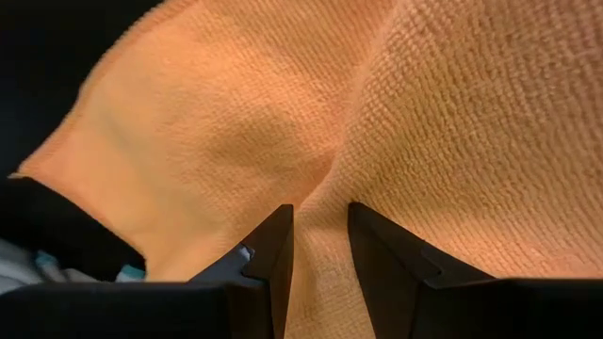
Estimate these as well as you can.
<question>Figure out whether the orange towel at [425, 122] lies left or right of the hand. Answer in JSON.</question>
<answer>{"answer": "right"}</answer>
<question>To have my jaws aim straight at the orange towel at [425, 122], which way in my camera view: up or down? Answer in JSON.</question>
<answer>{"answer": "up"}</answer>
